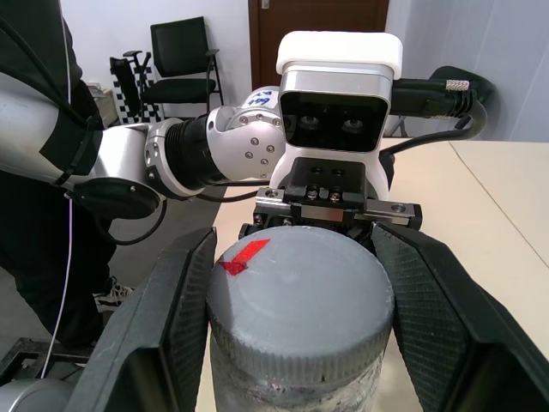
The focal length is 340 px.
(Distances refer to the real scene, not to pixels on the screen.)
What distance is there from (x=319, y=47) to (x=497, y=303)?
0.338 ft

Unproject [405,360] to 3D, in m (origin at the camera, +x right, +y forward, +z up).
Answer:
(0.032, 0.080, -0.038)

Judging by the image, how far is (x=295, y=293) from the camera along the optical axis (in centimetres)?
8.0

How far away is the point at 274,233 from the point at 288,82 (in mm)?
63

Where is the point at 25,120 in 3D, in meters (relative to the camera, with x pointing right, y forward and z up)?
(-0.170, 0.235, 0.056)

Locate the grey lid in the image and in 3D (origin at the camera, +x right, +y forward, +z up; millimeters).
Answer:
(300, 284), at (8, 82, -20)

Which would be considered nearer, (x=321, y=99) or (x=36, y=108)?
(x=321, y=99)

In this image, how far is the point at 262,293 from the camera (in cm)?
8.0

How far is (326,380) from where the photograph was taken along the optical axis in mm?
70

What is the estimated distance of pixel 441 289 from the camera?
0.213ft

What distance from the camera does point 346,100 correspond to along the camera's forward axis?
127 mm

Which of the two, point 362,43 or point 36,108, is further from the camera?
point 36,108

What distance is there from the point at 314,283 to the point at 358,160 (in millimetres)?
100

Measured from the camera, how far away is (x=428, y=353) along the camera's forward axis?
6.8cm

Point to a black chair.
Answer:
(180,59)

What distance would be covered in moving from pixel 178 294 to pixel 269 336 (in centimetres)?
2.1

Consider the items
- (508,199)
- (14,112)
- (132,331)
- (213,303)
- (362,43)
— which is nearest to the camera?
(132,331)

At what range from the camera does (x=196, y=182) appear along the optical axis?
0.282 meters

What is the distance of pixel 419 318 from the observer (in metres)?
0.072
